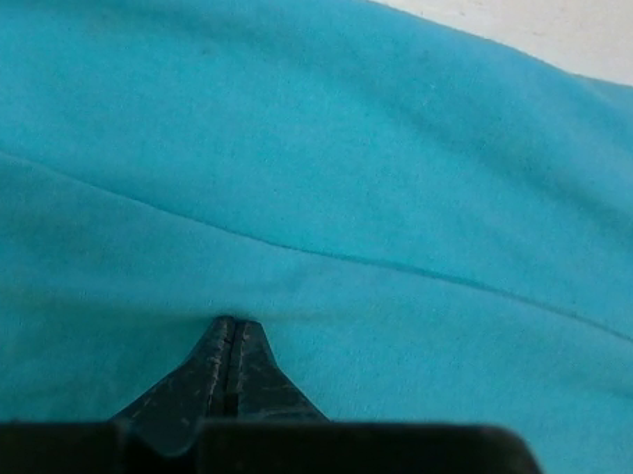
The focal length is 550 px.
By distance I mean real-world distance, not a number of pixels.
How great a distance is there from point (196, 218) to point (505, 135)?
3.81 inches

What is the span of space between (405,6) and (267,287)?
95mm

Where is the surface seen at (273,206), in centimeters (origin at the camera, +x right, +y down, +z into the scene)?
(-1.3, -0.9, 15.9)

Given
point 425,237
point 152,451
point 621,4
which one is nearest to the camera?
point 152,451

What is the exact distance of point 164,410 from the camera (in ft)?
0.27

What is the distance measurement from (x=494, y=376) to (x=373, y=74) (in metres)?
0.10

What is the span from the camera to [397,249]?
0.17 metres

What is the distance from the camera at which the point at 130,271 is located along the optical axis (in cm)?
14.4

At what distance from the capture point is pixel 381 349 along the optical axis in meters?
0.16

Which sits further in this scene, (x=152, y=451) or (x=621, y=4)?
(x=621, y=4)

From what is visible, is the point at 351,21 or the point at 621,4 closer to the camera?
the point at 351,21

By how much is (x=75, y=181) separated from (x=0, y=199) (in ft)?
0.07

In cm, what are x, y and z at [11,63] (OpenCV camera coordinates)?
(-8.3, -4.8, 14.3)

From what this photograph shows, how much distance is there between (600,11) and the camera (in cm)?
19.1

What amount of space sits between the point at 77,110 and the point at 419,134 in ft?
0.33

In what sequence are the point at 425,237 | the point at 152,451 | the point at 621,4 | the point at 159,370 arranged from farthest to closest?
the point at 621,4, the point at 425,237, the point at 159,370, the point at 152,451

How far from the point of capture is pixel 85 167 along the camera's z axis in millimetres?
146

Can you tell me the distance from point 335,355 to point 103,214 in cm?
7.7

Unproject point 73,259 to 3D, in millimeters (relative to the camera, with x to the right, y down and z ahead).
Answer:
(-65, 6, 141)

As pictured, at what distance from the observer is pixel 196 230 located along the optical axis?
0.497 feet

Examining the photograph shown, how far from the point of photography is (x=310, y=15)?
162 mm

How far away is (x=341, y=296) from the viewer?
158mm
